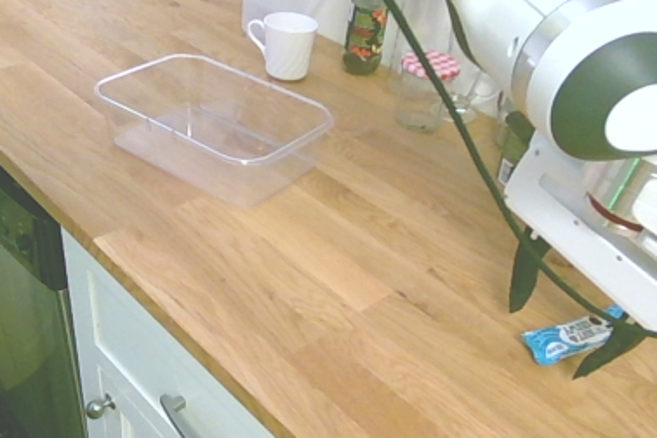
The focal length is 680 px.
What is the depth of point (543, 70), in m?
0.398
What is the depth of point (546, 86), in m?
0.395
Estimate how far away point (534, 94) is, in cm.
40.7
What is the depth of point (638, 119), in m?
0.383
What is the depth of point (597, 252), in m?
0.532
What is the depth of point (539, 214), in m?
0.575
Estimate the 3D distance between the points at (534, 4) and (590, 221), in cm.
19.5
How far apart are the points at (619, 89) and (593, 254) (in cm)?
19.9
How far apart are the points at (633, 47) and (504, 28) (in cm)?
8.8
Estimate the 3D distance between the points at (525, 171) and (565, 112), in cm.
19.6
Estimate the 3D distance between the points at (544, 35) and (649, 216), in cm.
15.6
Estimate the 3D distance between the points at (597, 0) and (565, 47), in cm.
3.5
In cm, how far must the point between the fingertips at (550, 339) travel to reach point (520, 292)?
5.0
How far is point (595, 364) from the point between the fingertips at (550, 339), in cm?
5.7
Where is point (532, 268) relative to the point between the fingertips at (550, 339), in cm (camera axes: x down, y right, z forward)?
-6.6, -2.1, -1.5
